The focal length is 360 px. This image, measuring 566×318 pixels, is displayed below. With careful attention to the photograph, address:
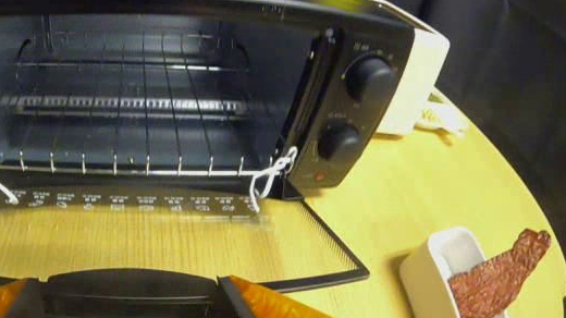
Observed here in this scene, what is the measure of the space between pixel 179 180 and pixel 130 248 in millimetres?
77

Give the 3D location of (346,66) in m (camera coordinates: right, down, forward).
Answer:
(0.047, -0.068, 0.236)

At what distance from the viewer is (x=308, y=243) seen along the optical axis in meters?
0.301

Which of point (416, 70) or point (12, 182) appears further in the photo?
point (416, 70)

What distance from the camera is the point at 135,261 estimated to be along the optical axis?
23.4 cm

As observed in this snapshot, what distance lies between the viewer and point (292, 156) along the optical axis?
0.282 m

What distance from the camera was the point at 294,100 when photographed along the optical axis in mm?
262

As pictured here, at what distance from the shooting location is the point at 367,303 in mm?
275

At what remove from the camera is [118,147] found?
0.948ft

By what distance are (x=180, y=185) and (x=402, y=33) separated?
223mm

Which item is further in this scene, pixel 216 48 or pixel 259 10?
pixel 216 48

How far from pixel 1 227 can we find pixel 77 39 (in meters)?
0.289

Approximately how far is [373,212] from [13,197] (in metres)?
0.331

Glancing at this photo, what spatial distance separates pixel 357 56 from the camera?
23.2 centimetres

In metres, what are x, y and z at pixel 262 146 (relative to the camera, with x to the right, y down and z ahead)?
(-0.018, -0.013, 0.320)

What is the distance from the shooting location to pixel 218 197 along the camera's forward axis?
30.1 cm

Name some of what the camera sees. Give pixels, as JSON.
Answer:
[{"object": "black toaster oven", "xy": [161, 71]}, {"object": "reddish-brown food", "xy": [496, 277]}, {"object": "small white dish", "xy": [440, 301]}, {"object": "wire rack", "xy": [125, 143]}]

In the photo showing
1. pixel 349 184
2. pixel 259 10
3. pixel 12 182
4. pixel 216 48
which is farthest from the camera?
pixel 216 48
